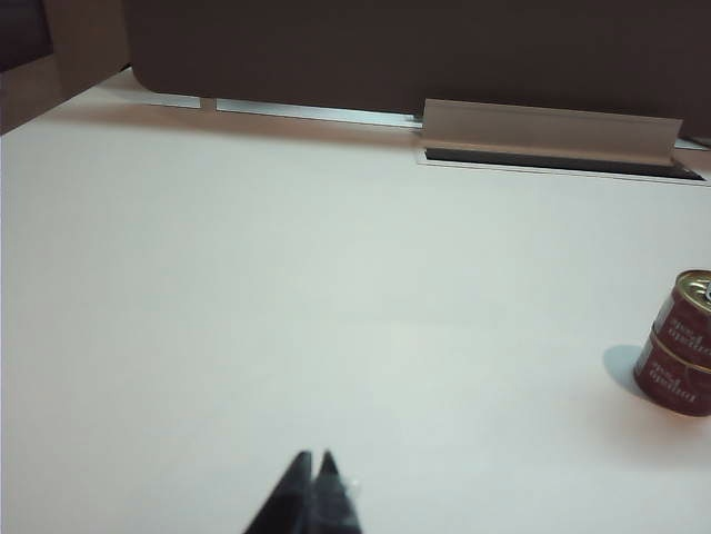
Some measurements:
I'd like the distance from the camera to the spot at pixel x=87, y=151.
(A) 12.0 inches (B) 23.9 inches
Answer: B
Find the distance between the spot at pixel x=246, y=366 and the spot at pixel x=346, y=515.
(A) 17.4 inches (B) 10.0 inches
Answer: B
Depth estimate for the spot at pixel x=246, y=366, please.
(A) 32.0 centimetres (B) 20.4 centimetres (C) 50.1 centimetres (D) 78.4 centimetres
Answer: A
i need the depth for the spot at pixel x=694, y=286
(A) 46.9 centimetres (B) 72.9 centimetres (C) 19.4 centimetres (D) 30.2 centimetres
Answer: D
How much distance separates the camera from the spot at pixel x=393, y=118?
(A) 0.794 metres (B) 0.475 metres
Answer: A
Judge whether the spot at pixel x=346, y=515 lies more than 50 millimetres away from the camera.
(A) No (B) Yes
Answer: B
